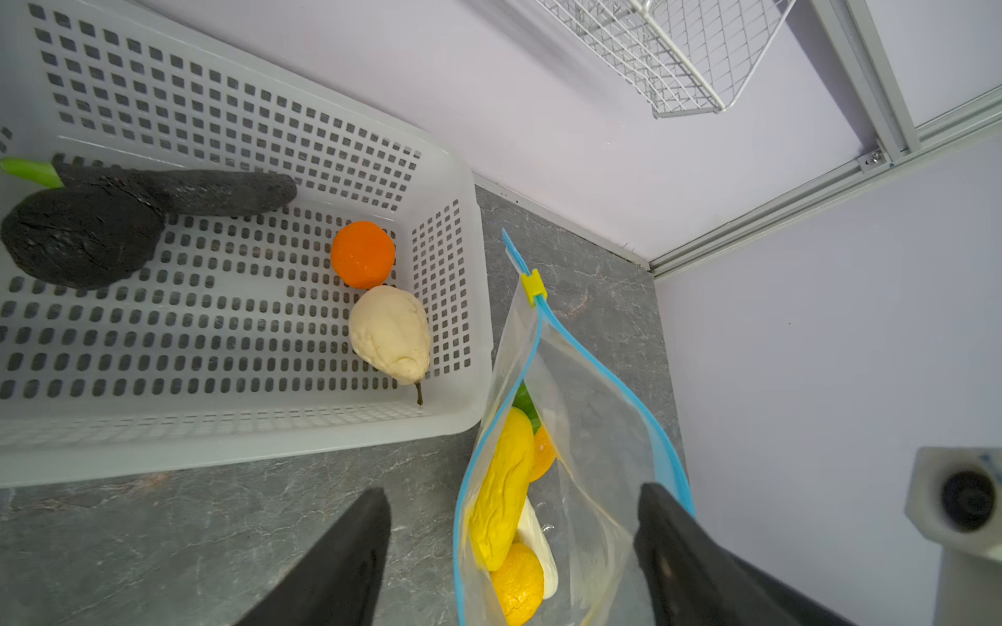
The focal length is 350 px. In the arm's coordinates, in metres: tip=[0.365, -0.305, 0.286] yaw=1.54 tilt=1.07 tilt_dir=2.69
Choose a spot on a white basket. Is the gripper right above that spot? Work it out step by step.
White basket: pixel (193, 366)
Where the gripper would land: (305, 500)
Error right in the image ≈ -0.097 m
Error up in the image ≈ 0.088 m
Image right, in the arm's axes = (cos(yaw), sin(yaw)) = (cos(1.54), sin(1.54)) = (0.031, 1.000)
Image up, in the arm's axes = (-sin(yaw), cos(yaw)) = (-1.000, 0.031)
Move = error right * image right + error up * image up = -0.097 * (0.031, 1.000) + 0.088 * (-1.000, 0.031) = (-0.091, -0.094) m
New position = tip + move = (0.365, -0.305) + (-0.091, -0.094) = (0.274, -0.399) m
Distance to move = sqrt((-0.091)^2 + (-0.094)^2) = 0.131 m
Lined up (within 0.02 m)? 0.131 >= 0.02, so no
